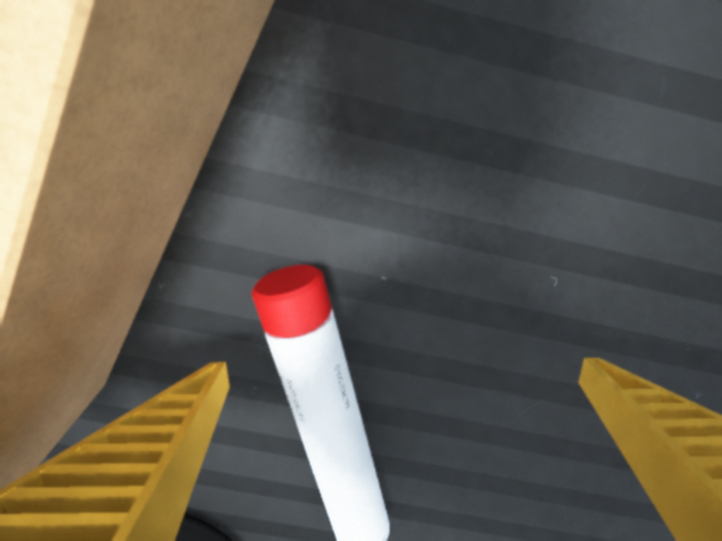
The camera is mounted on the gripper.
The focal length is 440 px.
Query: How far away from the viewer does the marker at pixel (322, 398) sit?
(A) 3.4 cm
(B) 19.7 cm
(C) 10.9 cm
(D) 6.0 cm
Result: (C)
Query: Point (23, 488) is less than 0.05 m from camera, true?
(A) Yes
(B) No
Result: (B)
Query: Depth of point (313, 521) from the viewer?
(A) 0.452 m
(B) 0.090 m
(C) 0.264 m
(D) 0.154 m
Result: (D)
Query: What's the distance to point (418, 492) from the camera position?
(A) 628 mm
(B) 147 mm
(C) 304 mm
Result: (B)
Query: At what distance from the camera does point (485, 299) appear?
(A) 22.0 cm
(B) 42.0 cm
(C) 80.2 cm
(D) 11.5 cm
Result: (D)
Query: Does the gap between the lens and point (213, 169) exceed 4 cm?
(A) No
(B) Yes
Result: (B)
